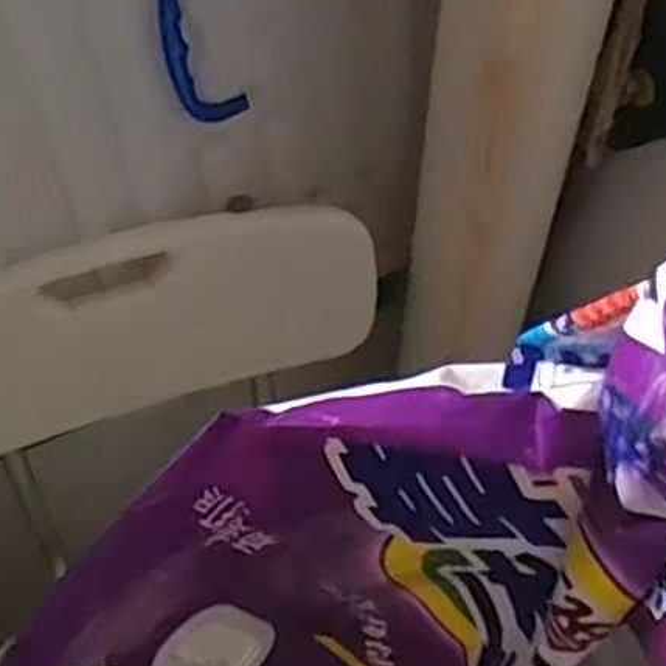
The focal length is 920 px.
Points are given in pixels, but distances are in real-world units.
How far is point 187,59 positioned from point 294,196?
157 mm

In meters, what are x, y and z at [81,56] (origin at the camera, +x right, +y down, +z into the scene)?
(-0.162, -0.177, 0.600)

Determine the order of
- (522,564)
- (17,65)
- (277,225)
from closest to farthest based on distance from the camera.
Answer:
(522,564) → (17,65) → (277,225)

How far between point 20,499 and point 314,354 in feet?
0.982

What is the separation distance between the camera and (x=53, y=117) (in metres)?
0.613

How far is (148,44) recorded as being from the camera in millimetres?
620

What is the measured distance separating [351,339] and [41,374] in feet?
0.830

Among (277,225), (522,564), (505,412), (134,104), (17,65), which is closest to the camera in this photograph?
(505,412)

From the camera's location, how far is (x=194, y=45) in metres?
0.635

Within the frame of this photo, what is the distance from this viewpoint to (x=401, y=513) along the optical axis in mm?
421

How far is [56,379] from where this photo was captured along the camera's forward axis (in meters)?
0.711

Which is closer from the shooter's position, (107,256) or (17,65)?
(17,65)

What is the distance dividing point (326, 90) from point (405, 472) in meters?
0.391

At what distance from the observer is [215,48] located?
0.644m

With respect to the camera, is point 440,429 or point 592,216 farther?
point 592,216

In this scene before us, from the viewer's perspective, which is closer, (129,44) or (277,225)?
(129,44)

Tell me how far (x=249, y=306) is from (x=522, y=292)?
238 millimetres

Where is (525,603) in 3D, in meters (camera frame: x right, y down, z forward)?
(0.099, 0.138, 0.470)

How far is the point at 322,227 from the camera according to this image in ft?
2.400

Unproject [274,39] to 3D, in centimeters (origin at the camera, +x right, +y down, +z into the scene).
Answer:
(-4.2, -20.5, 66.2)

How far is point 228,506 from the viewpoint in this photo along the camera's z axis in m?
0.413

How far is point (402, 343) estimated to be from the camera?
905 mm
